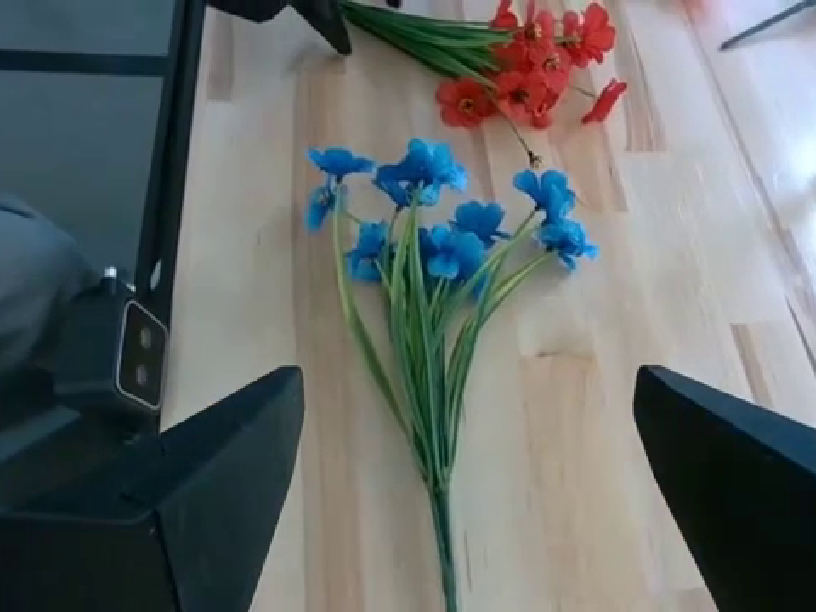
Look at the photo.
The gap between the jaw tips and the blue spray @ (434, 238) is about 18.4 centimetres.
